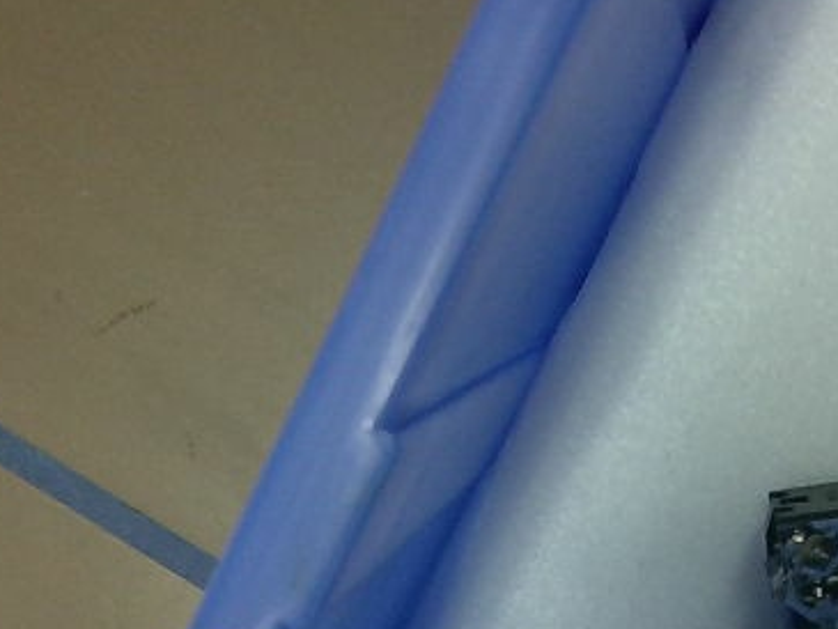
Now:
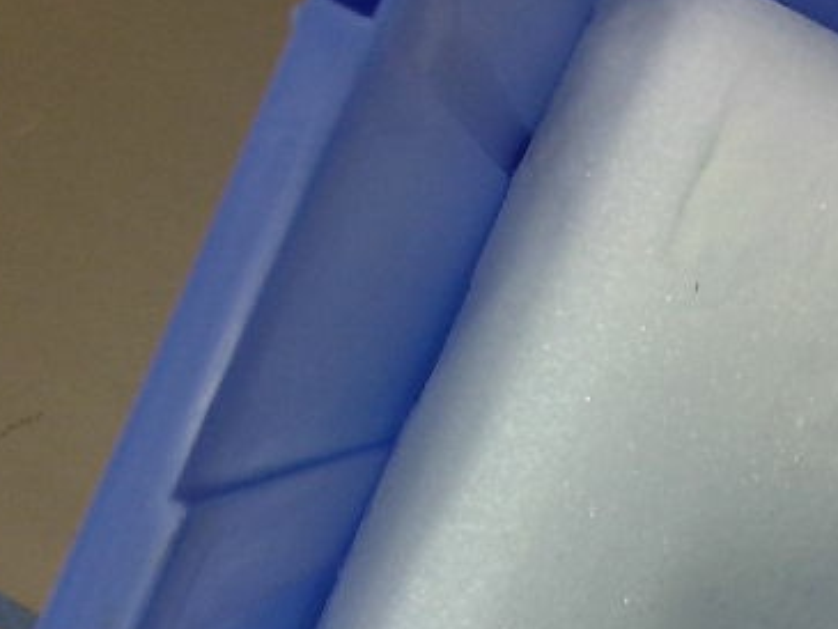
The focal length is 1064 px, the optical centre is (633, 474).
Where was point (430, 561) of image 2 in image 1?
[583, 481]
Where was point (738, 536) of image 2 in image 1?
out of view
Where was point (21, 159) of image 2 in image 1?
[127, 16]
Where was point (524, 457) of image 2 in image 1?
[692, 371]
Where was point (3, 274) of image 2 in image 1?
[108, 147]
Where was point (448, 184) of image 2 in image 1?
[646, 54]
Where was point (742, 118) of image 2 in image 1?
out of view
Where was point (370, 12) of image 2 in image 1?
out of view
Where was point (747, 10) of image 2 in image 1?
out of view
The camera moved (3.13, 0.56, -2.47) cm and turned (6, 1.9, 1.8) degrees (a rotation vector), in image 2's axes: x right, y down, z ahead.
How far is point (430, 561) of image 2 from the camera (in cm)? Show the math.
In image 1: (583, 481)
Lens distortion: small
Without the rotation = (583, 481) rotated by (-6, -1.9, -1.8) degrees = (549, 595)
Disparity in x = 549 - 430 = 119 px
Pixels from centre = 549 - 633 = -84 px
Depth = (focal length · move right - pixels from centre · move ahead) / disparity = (1064 · 3.13 - (-84) · (-2.47)) / 119 = (3330.32 - 207.48) / 119 = 3122.84 / 119 = 26.2 cm
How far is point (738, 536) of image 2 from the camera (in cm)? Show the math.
In image 1: out of view, so can't triangulate
Depth by eye ≈ 26.2 cm
